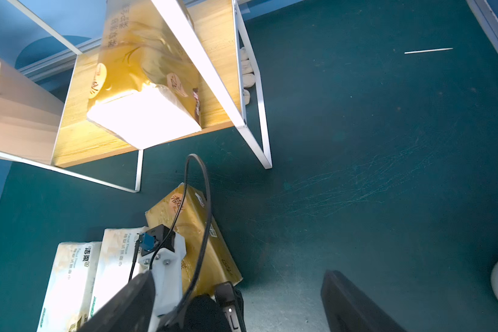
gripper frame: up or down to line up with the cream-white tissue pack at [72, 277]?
down
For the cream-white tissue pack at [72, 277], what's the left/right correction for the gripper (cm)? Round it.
left 29 centimetres
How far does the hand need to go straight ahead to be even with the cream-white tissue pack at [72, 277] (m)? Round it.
0.18 metres
